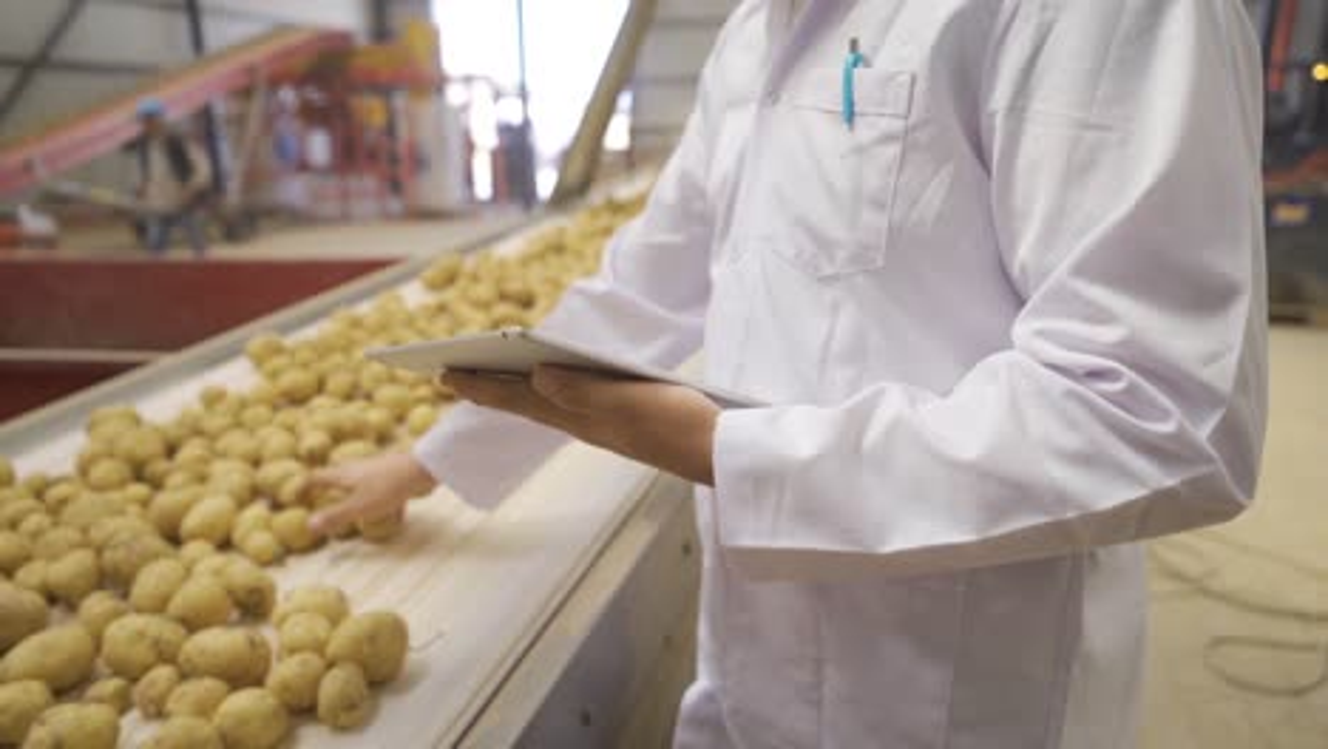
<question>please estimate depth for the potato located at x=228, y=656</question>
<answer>It's roughly 840 mm from the lens.</answer>
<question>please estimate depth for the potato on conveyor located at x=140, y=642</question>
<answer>It's roughly 863 mm from the lens.</answer>
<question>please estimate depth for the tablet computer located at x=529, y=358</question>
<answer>It's roughly 670 mm from the lens.</answer>
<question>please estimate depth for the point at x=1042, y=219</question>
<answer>It's roughly 600 mm from the lens.</answer>
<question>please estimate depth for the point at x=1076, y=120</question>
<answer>It's roughly 588 mm from the lens.</answer>
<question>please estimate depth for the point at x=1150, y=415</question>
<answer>It's roughly 564 mm from the lens.</answer>
